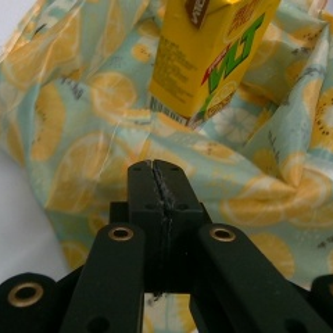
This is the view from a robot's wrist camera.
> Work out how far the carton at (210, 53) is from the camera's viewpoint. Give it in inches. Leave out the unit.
6.9
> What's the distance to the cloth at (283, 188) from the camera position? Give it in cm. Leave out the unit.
13.1
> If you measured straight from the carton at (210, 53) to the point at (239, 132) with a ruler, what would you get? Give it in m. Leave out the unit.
0.091
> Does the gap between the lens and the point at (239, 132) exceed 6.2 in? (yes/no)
yes
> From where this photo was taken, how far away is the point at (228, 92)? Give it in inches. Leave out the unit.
9.7
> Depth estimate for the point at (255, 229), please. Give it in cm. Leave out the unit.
14.8
